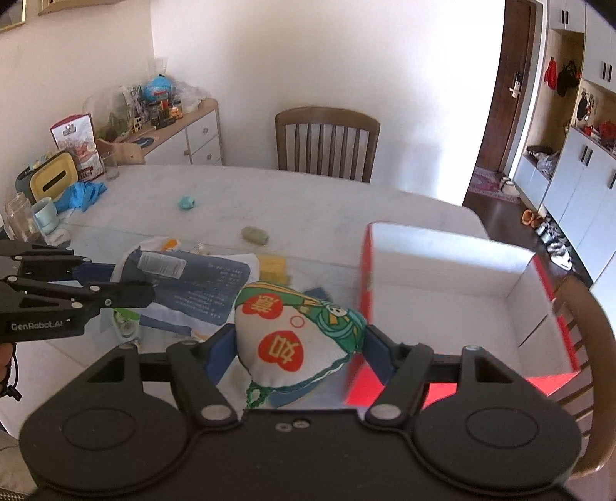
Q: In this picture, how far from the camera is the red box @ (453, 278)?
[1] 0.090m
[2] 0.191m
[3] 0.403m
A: 3
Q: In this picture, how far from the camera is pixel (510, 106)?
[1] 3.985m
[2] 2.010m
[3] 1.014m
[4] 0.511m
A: 2
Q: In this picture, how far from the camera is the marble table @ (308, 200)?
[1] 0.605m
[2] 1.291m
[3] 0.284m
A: 1
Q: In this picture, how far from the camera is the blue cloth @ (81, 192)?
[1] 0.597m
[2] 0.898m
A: 1
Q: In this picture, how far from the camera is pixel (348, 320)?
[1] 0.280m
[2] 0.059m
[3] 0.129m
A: 3
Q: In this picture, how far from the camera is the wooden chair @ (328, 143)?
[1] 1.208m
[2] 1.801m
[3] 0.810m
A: 1
